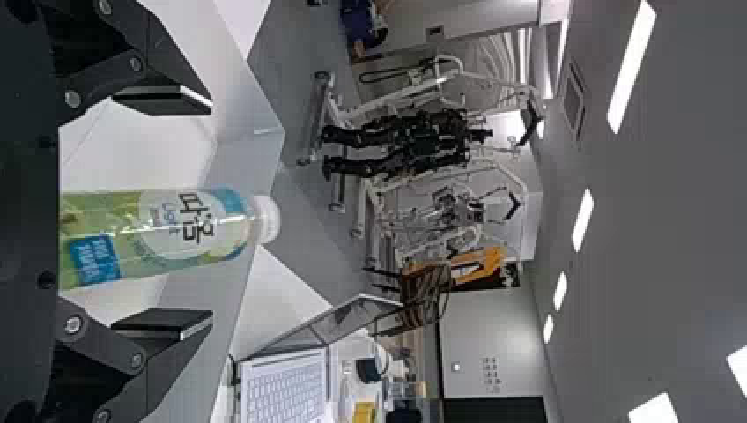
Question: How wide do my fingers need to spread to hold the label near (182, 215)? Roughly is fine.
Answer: ~4 cm

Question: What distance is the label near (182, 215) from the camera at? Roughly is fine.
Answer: ~22 cm

